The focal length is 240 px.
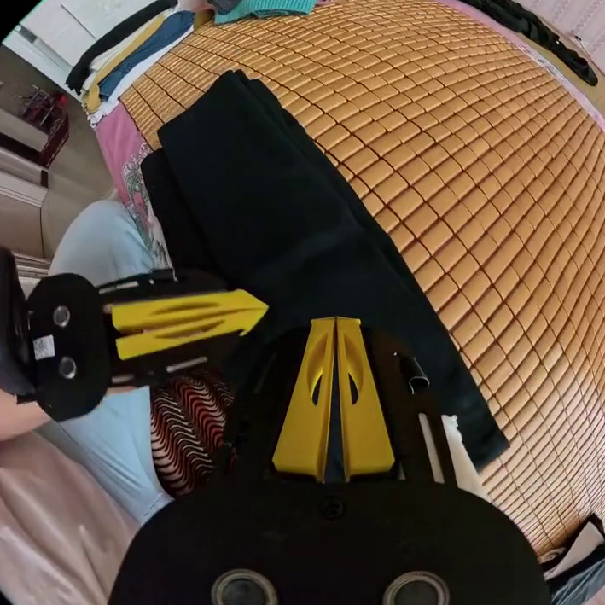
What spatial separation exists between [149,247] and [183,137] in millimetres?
147

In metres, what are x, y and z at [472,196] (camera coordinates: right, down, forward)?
(0.179, -0.119, 0.204)

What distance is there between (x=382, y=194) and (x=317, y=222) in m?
0.072

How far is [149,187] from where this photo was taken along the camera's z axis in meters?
0.259

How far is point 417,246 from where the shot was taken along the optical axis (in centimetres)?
20.8

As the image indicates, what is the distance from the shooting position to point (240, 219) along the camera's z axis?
22.6 cm

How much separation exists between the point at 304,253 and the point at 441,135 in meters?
0.220

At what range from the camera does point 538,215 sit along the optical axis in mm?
189

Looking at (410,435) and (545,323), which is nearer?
(410,435)

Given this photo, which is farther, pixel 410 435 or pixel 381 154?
pixel 381 154

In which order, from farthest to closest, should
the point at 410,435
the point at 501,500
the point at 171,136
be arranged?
the point at 171,136 > the point at 501,500 > the point at 410,435

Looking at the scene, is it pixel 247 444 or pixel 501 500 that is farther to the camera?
pixel 501 500

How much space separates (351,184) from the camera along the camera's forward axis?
0.724ft

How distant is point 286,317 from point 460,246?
0.603 feet

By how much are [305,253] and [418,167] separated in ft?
0.505

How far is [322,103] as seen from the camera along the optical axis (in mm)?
233

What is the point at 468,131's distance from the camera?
0.682ft

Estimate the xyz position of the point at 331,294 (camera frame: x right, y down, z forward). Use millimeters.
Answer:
(25, -7, 206)

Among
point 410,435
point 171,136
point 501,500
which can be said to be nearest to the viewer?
point 410,435

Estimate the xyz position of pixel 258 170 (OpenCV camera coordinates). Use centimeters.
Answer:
(-4.8, -13.5, 22.7)

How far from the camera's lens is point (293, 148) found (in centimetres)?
22.6

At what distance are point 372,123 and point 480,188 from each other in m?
0.143

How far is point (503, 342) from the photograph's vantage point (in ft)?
0.610
